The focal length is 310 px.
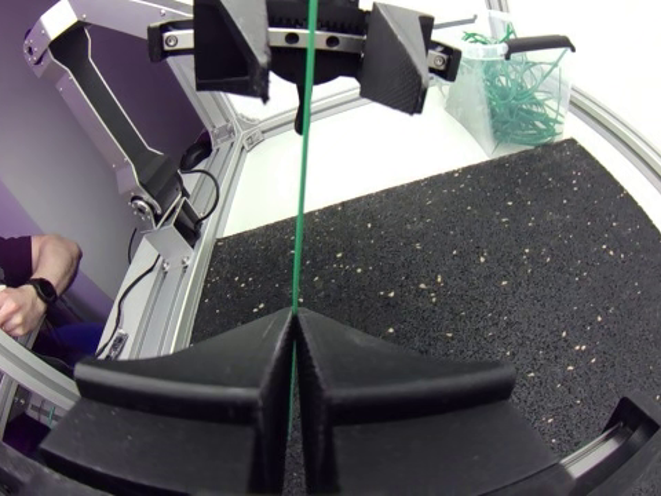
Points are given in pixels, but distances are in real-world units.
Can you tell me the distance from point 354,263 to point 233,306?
153 mm

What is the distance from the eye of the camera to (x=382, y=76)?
0.117 metres

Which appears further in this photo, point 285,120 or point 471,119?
point 285,120

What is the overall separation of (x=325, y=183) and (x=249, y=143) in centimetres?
30.8

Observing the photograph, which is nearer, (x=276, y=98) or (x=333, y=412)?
(x=333, y=412)

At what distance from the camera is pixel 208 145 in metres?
0.768

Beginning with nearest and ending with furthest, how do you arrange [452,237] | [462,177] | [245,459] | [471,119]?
[245,459]
[452,237]
[462,177]
[471,119]

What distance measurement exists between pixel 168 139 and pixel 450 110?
1.999 meters

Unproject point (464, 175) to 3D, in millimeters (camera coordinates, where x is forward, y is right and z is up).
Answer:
(382, 180, 93)

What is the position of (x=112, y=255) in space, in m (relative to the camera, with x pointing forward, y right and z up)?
(1.308, -1.097, -0.052)

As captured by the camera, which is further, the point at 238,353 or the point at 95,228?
the point at 95,228

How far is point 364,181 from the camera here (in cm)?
46.3

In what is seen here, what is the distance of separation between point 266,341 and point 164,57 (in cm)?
14.7

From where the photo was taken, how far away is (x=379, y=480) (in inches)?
1.23

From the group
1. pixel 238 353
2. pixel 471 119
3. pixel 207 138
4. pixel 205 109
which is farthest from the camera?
pixel 207 138

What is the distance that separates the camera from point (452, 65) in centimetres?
14.2

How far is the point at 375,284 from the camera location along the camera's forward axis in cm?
31.9

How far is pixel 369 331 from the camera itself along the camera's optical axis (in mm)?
285

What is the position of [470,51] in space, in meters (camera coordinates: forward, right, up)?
(0.279, 0.166, 0.218)

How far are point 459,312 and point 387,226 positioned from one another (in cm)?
14.2

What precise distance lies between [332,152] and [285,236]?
21.9 cm

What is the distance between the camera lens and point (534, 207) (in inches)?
12.14

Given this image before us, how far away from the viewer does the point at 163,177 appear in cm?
36.7
